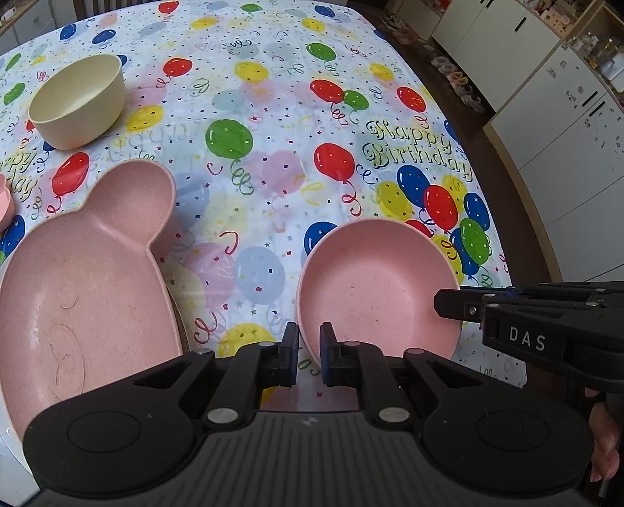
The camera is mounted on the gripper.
### How far off is point x=368, y=80 from whoever took this picture in cm?
The depth is 34.1 cm.

### Checking: how far is point x=500, y=146 from my camera right now in cm?
Looks like 155.7 cm.

### Give me the depth of the pink bowl at x=374, y=289. Answer in cm.
That's 20.9 cm.

### From the camera's point of view, is point x=268, y=48 more than 10 cm away? (Y/N)
Y

### How far away from the viewer does point x=104, y=96 sit in cm?
Maybe 18.8 cm.

### Is point x=383, y=80 nearer the camera than point x=88, y=87, or is it the reverse?
Point x=88, y=87 is closer.

### How far away from the viewer does point x=241, y=193 sit in cm?
Somewhere near 23.9 cm.

### how far is the pink bowl at x=374, y=289 from point x=368, y=80 in real life
Answer in cm.
Just about 30.0 cm.

